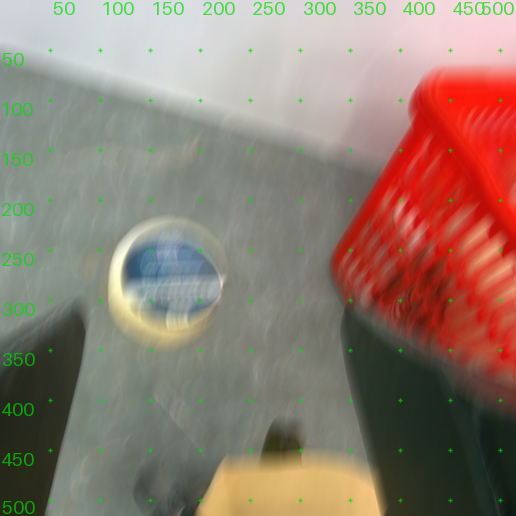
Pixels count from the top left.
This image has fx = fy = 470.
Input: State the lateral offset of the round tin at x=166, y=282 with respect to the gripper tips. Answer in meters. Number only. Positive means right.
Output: -0.047
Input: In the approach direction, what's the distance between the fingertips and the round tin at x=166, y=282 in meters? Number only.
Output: 0.175
